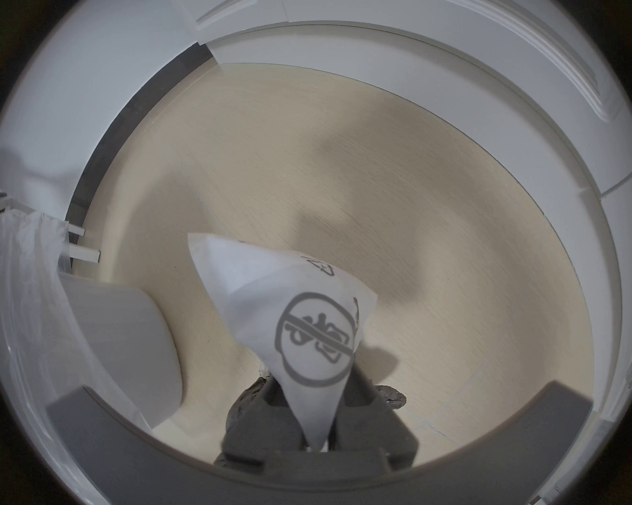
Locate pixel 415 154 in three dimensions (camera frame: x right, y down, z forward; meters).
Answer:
(0.097, -0.096, 0.138)

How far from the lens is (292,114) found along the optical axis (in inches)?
6.74

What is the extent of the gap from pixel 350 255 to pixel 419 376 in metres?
0.115

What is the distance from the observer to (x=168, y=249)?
168 millimetres

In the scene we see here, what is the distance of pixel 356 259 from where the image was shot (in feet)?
0.428

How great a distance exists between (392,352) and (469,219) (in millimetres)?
133

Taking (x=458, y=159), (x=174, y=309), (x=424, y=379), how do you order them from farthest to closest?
(x=174, y=309)
(x=458, y=159)
(x=424, y=379)

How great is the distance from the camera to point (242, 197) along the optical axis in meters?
0.158

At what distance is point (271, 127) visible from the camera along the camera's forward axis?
0.172 metres

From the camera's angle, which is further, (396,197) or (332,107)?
(332,107)

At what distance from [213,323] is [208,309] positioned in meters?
0.014

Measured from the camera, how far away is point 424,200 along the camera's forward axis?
0.425 feet

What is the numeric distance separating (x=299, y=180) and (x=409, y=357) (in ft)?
0.581

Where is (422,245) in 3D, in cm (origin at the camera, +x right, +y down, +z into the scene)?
(8.5, -0.6, 12.4)

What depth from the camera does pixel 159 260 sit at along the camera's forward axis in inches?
6.64

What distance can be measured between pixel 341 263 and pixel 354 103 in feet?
0.627

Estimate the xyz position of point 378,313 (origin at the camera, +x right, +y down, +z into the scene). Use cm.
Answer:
(4.7, 4.6, 12.1)

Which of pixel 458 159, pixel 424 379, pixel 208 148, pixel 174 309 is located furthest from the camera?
pixel 208 148

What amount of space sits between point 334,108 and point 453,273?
21.3 centimetres

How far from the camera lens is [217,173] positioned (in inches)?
6.77

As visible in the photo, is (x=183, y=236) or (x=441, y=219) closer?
(x=441, y=219)

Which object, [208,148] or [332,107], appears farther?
[208,148]

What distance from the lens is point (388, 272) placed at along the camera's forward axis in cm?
12.5
